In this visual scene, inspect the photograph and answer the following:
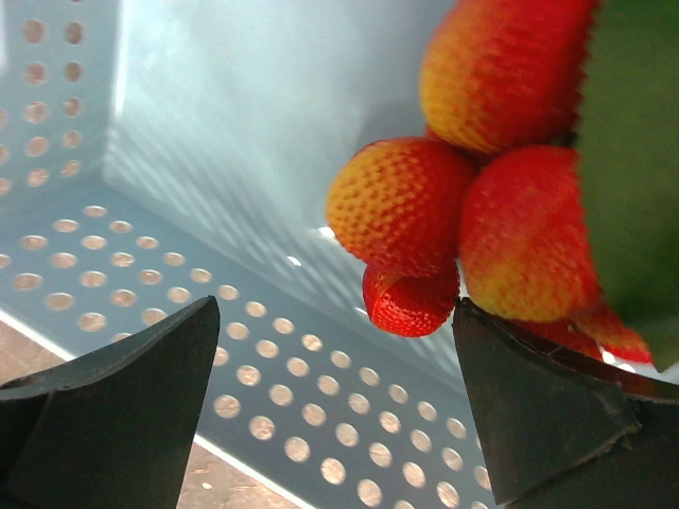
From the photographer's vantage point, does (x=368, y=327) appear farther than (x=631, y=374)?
Yes

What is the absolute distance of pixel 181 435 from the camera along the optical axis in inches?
4.50

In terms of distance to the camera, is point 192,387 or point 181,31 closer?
point 192,387

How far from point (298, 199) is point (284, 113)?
0.036 metres

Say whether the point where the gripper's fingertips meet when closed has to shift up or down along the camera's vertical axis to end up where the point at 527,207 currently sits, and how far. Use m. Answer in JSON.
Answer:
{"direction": "up", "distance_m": 0.028}

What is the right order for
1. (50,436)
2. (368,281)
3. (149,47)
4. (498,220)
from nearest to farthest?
(50,436) < (498,220) < (368,281) < (149,47)

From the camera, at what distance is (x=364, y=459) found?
0.154m

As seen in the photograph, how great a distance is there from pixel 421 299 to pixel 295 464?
72mm

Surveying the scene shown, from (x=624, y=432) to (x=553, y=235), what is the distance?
49 mm

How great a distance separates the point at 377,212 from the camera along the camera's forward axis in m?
0.116

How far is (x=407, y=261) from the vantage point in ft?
0.392

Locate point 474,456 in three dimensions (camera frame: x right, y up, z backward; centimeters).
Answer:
(5.7, -8.5, -17.4)

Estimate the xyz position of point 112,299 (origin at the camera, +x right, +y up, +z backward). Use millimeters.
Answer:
(-89, -17, -162)

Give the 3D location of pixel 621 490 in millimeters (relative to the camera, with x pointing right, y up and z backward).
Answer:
(45, -37, -65)

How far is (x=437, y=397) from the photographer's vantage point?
19.0 cm

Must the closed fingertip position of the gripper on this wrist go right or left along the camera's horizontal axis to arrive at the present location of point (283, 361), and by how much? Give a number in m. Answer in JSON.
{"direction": "left", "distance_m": 0.021}

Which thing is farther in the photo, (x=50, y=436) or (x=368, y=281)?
(x=368, y=281)

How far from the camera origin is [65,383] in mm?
74

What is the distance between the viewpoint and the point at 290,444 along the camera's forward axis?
14.7cm

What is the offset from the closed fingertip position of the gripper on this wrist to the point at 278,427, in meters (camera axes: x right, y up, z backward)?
(-0.020, -0.046, -0.001)

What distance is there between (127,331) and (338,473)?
9.4 centimetres

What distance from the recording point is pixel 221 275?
0.631ft

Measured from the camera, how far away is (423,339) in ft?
0.634

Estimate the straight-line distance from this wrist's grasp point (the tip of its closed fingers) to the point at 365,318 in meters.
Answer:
0.052

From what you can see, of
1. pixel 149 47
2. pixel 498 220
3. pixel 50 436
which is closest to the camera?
pixel 50 436

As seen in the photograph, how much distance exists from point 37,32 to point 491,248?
0.546ft
